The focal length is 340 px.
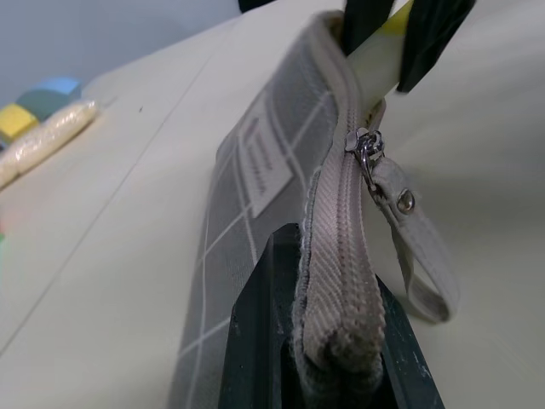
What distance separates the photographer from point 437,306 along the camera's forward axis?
114mm

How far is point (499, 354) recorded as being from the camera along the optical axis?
0.335 ft

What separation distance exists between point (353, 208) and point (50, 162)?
0.504 metres

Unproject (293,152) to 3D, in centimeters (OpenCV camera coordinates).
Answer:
(0.7, -1.9, 11.9)

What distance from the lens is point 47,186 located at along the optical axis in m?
0.394

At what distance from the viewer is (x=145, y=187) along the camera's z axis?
0.934ft

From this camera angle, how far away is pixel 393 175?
0.258 ft

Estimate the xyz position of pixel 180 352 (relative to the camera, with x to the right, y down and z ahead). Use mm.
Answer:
(-41, 64, 147)

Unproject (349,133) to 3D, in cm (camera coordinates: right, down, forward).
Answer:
(1.9, -1.8, 8.3)

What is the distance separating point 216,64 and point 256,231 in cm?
39.5

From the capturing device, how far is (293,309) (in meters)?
0.062

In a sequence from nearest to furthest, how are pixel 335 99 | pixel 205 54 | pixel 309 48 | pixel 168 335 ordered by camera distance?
pixel 335 99 < pixel 309 48 < pixel 168 335 < pixel 205 54

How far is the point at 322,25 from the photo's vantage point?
4.91 inches

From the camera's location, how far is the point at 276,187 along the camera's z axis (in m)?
0.123

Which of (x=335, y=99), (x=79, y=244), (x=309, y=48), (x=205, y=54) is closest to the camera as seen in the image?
(x=335, y=99)

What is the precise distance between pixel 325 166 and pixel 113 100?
0.580 metres

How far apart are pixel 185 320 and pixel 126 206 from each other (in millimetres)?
150

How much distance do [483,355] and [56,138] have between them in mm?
537

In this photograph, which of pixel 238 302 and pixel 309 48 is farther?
pixel 309 48

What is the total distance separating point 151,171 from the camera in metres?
0.302

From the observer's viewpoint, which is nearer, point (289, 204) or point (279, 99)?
point (289, 204)

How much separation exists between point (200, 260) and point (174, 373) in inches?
2.31

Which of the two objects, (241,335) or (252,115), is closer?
(241,335)
